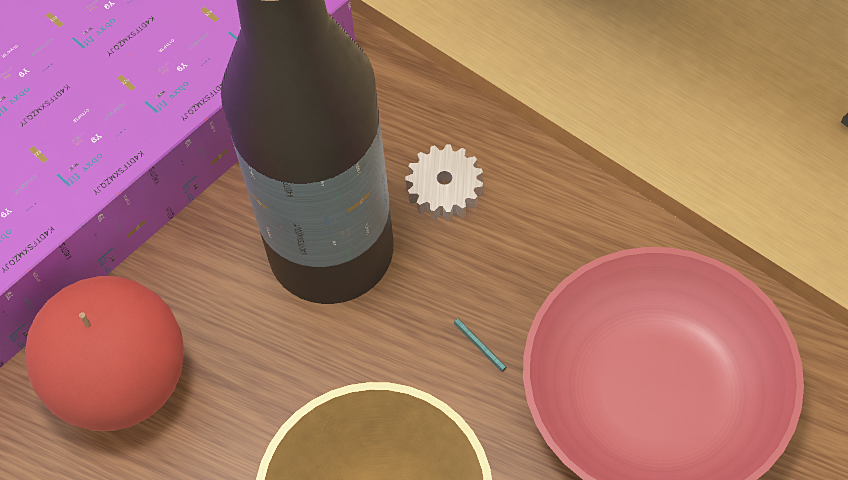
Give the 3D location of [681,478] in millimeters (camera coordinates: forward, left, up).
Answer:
(605, -110, -102)

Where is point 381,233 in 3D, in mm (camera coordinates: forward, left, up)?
(629, 19, 3)

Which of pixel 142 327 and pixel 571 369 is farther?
pixel 571 369

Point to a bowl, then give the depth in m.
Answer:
(662, 370), 0.633 m

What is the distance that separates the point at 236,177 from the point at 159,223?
0.04m

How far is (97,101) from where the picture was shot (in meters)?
0.65

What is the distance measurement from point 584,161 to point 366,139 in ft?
0.55

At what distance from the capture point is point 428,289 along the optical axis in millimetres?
659

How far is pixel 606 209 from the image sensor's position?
0.68 m

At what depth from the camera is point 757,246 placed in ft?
2.12

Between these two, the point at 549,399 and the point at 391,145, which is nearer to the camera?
the point at 549,399

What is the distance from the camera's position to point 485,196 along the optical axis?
680 millimetres

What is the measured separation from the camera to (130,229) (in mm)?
656

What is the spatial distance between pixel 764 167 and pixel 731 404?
11.7cm

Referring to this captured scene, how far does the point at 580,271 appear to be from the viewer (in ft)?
2.07

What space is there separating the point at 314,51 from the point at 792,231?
0.859 ft

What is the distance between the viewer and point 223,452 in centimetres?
62.7

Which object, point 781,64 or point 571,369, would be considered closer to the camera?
point 571,369
